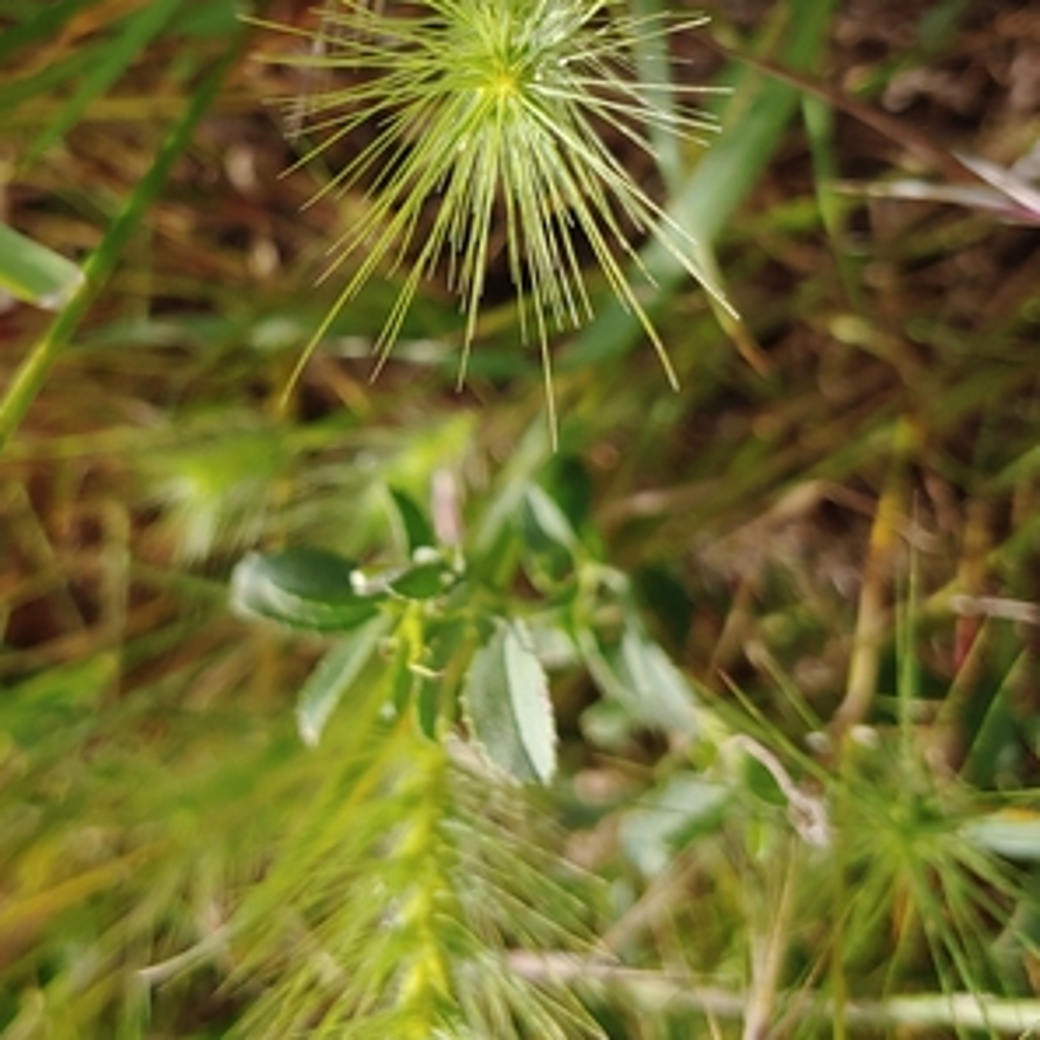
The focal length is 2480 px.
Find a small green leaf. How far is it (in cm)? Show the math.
Position in the image: (512, 705)
Edge pixels: (495, 628), (530, 779)
Apparent span = √((530 − 495)² + (779 − 628)²) = 155 px
Actual span ≈ 1.3 cm
Distance from the camera = focal length × actual span / apparent span = 2480 × 1.3 / 155 = 20.8 cm
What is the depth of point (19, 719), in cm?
24.5
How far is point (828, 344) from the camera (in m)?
0.256
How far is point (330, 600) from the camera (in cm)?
21.2
